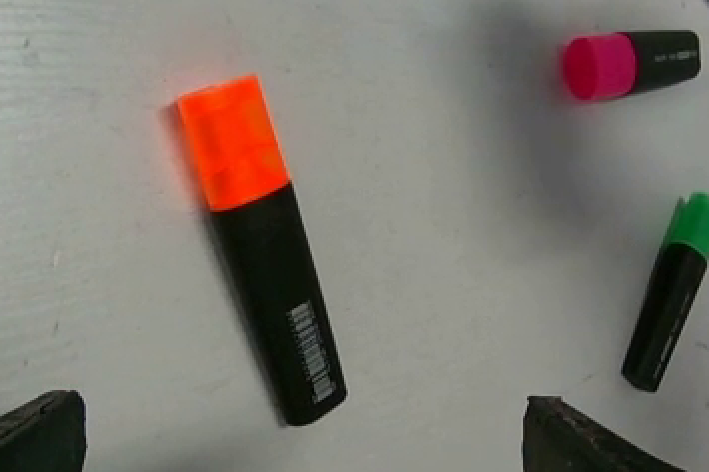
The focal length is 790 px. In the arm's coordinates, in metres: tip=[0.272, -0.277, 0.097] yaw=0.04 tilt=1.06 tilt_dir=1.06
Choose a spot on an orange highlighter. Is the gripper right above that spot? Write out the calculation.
Orange highlighter: at (229, 131)
Spot straight below the gripper: (100, 374)
Offset right in the picture ≈ 0.030 m
Offset up in the picture ≈ 0.067 m
Picture right, in the arm's axes = (cos(yaw), sin(yaw)) = (cos(0.04), sin(0.04)) = (0.999, 0.040)
Picture up, in the arm's axes = (-sin(yaw), cos(yaw)) = (-0.040, 0.999)
Move = offset right × picture right + offset up × picture up = 0.030 × (0.999, 0.040) + 0.067 × (-0.040, 0.999) = (0.027, 0.068) m
Goal = tip + move = (0.272, -0.277) + (0.027, 0.068) = (0.299, -0.209) m
Length of the move = √(0.027² + 0.068²) = 0.073 m
Lined up (within 0.02 m)? 0.073 ≥ 0.02, so no
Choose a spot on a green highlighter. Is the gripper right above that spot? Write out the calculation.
Green highlighter: at (677, 275)
Spot straight below the gripper: (100, 374)
Offset right in the picture ≈ 0.294 m
Offset up in the picture ≈ 0.030 m
Picture right, in the arm's axes = (cos(yaw), sin(yaw)) = (cos(0.04), sin(0.04)) = (0.999, 0.040)
Picture up, in the arm's axes = (-sin(yaw), cos(yaw)) = (-0.040, 0.999)
Move = offset right × picture right + offset up × picture up = 0.294 × (0.999, 0.040) + 0.030 × (-0.040, 0.999) = (0.293, 0.042) m
Goal = tip + move = (0.272, -0.277) + (0.293, 0.042) = (0.565, -0.235) m
Length of the move = √(0.293² + 0.042²) = 0.296 m
Lined up (within 0.02 m)? 0.296 ≥ 0.02, so no
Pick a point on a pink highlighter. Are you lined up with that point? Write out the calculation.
Pink highlighter: at (607, 65)
Spot straight below the gripper: (100, 374)
Offset right in the picture ≈ 0.216 m
Offset up in the picture ≈ 0.117 m
Picture right, in the arm's axes = (cos(yaw), sin(yaw)) = (cos(0.04), sin(0.04)) = (0.999, 0.040)
Picture up, in the arm's axes = (-sin(yaw), cos(yaw)) = (-0.040, 0.999)
Move = offset right × picture right + offset up × picture up = 0.216 × (0.999, 0.040) + 0.117 × (-0.040, 0.999) = (0.211, 0.126) m
Goal = tip + move = (0.272, -0.277) + (0.211, 0.126) = (0.483, -0.151) m
Length of the move = √(0.211² + 0.126²) = 0.246 m
Lined up (within 0.02 m)? 0.246 ≥ 0.02, so no
